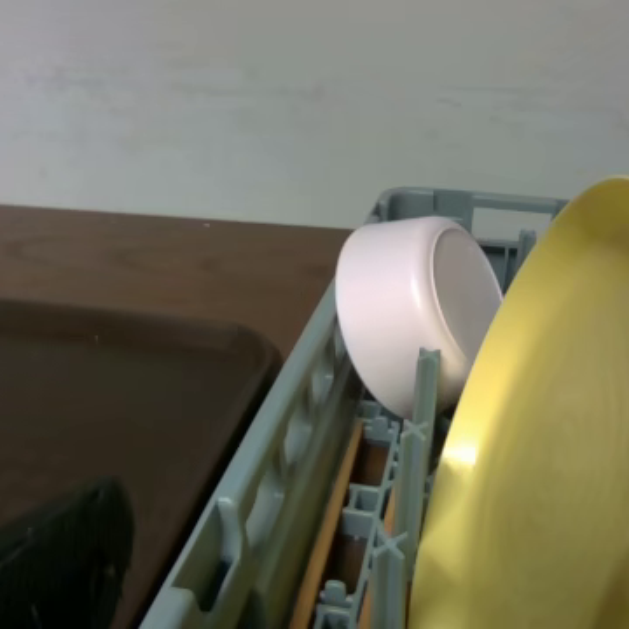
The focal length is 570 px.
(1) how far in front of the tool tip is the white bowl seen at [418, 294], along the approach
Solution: 18.6 cm
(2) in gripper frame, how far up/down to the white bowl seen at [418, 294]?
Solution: 3.7 cm down
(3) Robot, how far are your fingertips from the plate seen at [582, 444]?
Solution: 12.8 cm
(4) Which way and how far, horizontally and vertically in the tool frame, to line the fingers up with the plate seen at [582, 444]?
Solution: 6.5 cm to the right, then 5.7 cm down
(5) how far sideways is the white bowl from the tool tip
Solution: 0.8 cm to the right
